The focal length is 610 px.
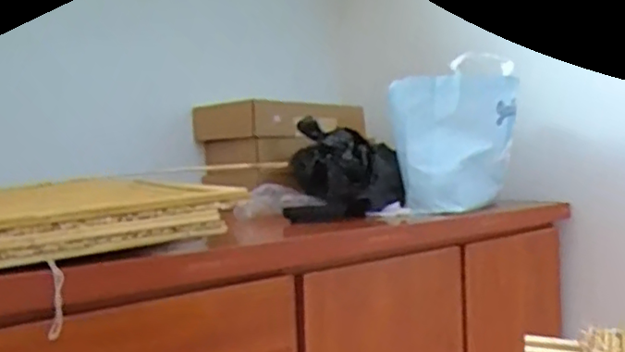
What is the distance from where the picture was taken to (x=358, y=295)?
932 millimetres

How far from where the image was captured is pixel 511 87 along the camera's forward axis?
120.9cm

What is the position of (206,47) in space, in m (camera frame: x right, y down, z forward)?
(-0.281, -0.340, 1.624)

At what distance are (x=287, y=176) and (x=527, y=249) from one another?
544 millimetres

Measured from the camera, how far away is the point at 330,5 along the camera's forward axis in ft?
6.628

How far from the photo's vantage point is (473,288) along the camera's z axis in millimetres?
1144

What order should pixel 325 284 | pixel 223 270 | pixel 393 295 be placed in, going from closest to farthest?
pixel 223 270 → pixel 325 284 → pixel 393 295

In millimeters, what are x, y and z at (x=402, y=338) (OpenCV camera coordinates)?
(146, 263, 992)

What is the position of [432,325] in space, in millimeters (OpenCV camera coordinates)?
(203, 253, 1035)

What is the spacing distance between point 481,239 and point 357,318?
339 mm

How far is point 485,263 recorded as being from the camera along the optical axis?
118.2cm

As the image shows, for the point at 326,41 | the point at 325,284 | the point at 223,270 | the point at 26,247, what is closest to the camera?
the point at 26,247

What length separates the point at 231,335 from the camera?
29.91 inches

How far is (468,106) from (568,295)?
57.9 cm

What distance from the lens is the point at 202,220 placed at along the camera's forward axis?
2.496ft

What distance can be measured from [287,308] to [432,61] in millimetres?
1658

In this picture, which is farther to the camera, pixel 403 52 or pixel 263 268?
pixel 403 52

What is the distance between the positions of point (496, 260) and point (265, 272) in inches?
23.19

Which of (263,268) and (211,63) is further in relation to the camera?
(211,63)

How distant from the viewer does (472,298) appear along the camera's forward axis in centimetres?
113.0

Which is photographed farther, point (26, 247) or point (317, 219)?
point (317, 219)

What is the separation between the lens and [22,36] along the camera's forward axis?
33.59 inches

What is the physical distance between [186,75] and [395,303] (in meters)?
0.897
